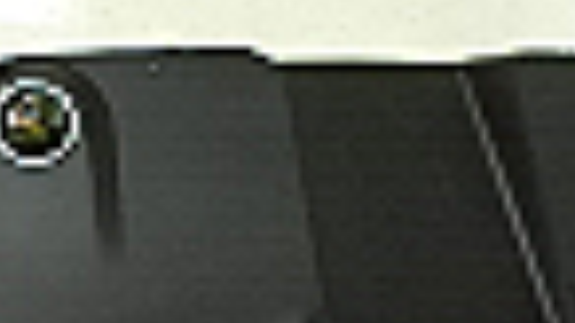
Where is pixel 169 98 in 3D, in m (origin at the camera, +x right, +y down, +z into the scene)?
(-0.077, -0.041, 0.462)

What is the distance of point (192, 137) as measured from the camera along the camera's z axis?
0.46 meters

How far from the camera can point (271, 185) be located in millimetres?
460

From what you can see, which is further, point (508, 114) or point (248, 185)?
point (508, 114)

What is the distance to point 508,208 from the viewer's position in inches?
22.23

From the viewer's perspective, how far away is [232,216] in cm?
44.7

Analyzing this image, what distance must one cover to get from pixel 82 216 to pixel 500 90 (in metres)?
0.34

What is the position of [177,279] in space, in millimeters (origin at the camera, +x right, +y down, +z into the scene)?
(-67, 71, 425)

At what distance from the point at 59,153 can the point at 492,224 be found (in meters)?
0.32

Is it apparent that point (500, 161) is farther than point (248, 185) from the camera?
Yes

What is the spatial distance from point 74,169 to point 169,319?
10.7cm

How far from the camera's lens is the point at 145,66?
46.7 centimetres

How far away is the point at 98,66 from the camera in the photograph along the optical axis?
0.46 meters

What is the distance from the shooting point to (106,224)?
0.42 m

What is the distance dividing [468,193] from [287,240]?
0.582 ft

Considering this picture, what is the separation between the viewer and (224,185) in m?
0.45

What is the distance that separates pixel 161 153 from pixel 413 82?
23.5 centimetres

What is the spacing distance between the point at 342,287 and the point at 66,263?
0.622ft

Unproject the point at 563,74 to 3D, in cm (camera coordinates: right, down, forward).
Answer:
(22.1, -7.0, 59.9)

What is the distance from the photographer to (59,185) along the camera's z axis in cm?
42.2
